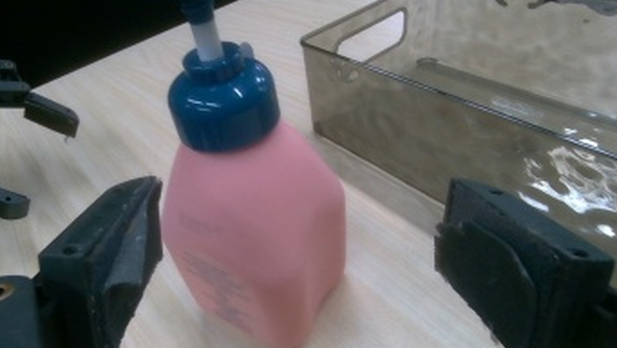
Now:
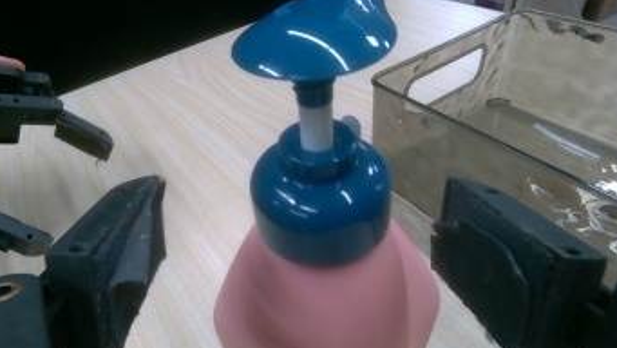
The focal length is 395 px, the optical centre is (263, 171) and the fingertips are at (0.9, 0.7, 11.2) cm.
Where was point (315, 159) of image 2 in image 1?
[210, 65]
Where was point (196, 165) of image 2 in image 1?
[157, 138]
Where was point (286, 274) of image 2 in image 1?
[204, 166]
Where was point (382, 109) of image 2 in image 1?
[314, 70]
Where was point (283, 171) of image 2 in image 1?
[190, 84]
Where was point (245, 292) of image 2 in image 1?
[178, 196]
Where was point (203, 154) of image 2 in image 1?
[164, 129]
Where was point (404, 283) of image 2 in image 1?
[296, 169]
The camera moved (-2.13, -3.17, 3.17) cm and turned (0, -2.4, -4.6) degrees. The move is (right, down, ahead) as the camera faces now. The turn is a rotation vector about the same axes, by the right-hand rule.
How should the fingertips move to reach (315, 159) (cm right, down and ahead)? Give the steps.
Same point in image 1: (210, 65)
Lens distortion: small
With the camera's turn undone = (210, 65) rotated by (0, 2.4, 4.6) degrees = (235, 62)
Shift in y = 62 - 159 = -97 px
Pixels from centre = 62 - 171 = -109 px
Depth = (focal length × move down - pixels from centre × move ahead) / shift = (395 × (-3.17) - (-109) × 3.17) / (-97) = (-1252.15 - (-345.53)) / (-97) = -906.62 / (-97) = 9.3 cm
Right of the camera = (x - centre x) × depth / focal length = (315 - 263) × 9.3 / 395 = 1.2 cm
Down from the camera = (y - centre y) × depth / focal length = (159 - 171) × 9.3 / 395 = -0.3 cm
Offset = (right, down, depth) - fingertips = (1.2, -0.3, 9.3) - (0.9, 0.7, 11.2) = (0.3, -1.0, -1.9) cm
Would closing now pinch that exact spot? maybe
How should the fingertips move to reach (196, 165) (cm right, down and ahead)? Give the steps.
Same point in image 1: (157, 138)
Lens distortion: small
With the camera's turn undone = (157, 138) rotated by (0, 2.4, 4.6) degrees = (177, 131)
Shift in y = 131 - 165 = -34 px
Pixels from centre = 131 - 171 = -40 px
Depth = (focal length × move down - pixels from centre × move ahead) / shift = (395 × (-3.17) - (-40) × 3.17) / (-34) = (-1252.15 - (-126.8)) / (-34) = -1125.35 / (-34) = 33.1 cm
Right of the camera = (x - centre x) × depth / focal length = (196 - 263) × 33.1 / 395 = -5.6 cm
Down from the camera = (y - centre y) × depth / focal length = (165 - 171) × 33.1 / 395 = -0.5 cm
Offset = (right, down, depth) - fingertips = (-5.6, -0.5, 33.1) - (0.9, 0.7, 11.2) = (-6.5, -1.2, 21.9) cm
Would closing now pinch that exact spot? no
